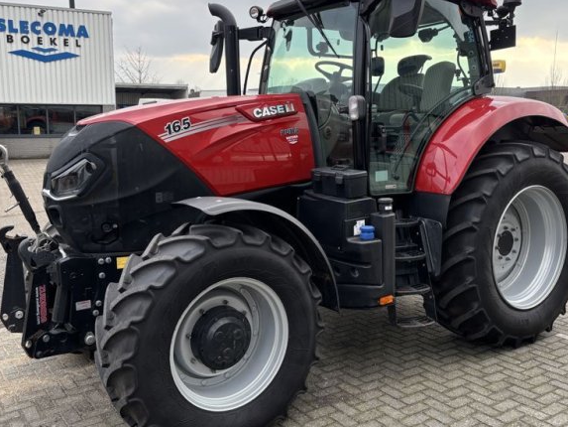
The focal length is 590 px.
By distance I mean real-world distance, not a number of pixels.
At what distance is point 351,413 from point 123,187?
1.87 metres

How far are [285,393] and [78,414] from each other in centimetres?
127

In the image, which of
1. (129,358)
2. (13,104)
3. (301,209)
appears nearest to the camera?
(129,358)

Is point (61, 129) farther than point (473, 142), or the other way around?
point (61, 129)

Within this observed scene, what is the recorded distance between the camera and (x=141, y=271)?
2878 millimetres

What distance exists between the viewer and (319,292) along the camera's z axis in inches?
137

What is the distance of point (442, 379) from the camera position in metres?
3.90

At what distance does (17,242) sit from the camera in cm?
368

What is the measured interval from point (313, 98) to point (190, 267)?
163 cm

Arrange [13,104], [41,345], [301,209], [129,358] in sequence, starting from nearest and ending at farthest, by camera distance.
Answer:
[129,358] < [41,345] < [301,209] < [13,104]

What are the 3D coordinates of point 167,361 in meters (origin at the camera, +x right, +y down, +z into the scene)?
(-0.57, 0.72, 2.89)

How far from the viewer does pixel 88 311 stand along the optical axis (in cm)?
335

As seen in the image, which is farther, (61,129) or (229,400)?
(61,129)

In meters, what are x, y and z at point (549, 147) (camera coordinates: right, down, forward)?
(2.20, -0.55, 4.81)

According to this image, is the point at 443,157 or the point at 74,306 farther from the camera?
the point at 443,157

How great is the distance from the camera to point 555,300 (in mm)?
4575

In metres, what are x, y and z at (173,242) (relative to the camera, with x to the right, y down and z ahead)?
(-0.56, 0.15, 2.98)

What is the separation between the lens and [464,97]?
175 inches

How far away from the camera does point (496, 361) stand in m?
4.16

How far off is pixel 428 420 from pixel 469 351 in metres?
1.12

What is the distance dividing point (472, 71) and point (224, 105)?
6.98ft

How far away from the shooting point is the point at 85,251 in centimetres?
340

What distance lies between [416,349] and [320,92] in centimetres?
203
